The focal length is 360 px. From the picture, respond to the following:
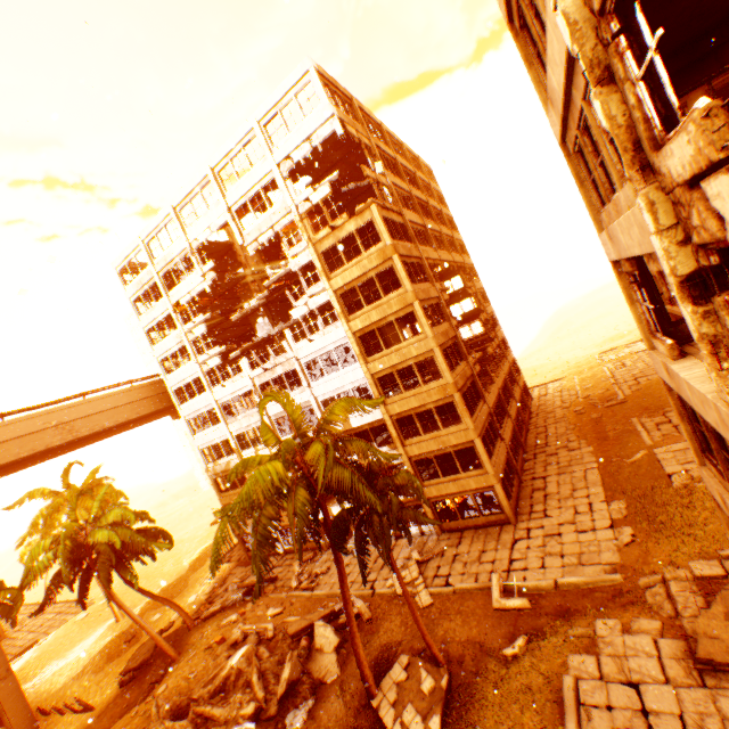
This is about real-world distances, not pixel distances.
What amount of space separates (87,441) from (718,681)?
4427 cm

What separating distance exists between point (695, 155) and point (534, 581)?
1882cm

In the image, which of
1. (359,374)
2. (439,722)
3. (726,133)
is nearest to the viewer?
(726,133)

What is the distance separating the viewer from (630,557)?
52.5ft

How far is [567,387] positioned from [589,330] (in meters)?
46.7

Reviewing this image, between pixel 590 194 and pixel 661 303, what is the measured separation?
300 cm

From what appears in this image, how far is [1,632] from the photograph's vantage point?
40375 mm

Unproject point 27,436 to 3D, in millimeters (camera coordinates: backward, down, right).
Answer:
(-26766, 5311, -24716)

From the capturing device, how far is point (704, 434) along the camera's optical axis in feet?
25.5

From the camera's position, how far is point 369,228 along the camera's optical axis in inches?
1003

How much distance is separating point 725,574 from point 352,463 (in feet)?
45.1

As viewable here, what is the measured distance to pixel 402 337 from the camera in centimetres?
2272

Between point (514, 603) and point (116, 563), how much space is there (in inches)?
1003

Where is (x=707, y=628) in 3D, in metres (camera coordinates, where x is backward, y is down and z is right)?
(-10.88, 7.87, 10.25)

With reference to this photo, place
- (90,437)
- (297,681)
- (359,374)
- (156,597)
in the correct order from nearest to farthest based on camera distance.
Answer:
(297,681) → (359,374) → (156,597) → (90,437)

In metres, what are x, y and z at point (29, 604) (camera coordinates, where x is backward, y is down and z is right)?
(-50.03, 32.91, -46.04)

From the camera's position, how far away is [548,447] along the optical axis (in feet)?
97.6

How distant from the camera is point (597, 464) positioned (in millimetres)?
24391

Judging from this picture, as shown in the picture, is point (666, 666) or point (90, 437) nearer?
point (666, 666)

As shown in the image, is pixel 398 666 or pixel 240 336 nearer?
pixel 398 666

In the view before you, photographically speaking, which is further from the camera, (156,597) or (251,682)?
(156,597)

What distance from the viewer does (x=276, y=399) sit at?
14.3m

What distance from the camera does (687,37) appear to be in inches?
266
